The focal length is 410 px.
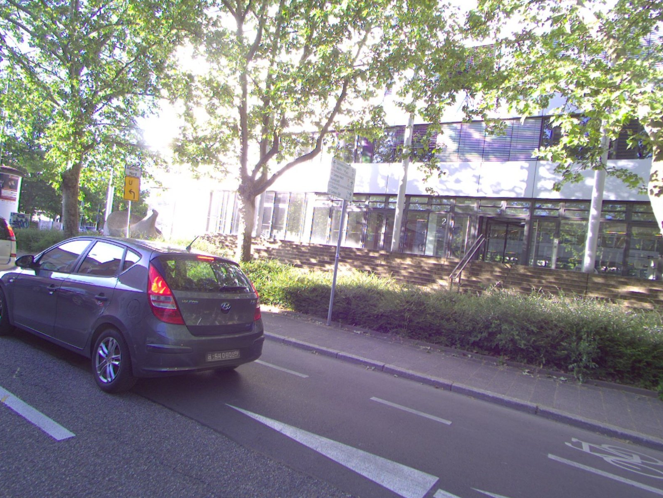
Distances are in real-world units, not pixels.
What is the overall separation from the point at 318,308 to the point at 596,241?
35.9 ft

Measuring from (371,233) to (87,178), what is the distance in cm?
2025

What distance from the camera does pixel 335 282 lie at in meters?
9.30

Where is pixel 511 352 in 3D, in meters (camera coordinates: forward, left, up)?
(7.39, -3.27, -1.80)

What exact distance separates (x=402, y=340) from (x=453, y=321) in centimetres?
111

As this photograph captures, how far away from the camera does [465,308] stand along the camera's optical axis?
9.15m

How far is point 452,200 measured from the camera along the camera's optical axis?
2135 cm

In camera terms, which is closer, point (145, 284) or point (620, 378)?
point (145, 284)

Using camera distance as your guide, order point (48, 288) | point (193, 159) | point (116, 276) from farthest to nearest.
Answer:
point (193, 159), point (48, 288), point (116, 276)

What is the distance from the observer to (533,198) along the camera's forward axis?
1925 centimetres

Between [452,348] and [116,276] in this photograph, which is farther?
[452,348]

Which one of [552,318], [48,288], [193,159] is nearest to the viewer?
[48,288]

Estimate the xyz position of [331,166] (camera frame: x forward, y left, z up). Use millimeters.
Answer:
(8569, 4, 1652)

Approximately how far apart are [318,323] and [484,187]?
1429cm

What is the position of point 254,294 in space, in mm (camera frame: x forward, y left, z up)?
(4898, 922, -523)

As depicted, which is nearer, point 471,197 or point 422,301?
point 422,301

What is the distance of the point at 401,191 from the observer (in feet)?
60.7

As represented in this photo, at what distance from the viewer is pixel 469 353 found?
25.5ft

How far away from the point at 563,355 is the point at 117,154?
18.9 metres

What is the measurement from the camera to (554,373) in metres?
6.97

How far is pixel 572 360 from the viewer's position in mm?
6909

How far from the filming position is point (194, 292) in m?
4.10

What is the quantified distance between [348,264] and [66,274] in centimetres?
1365
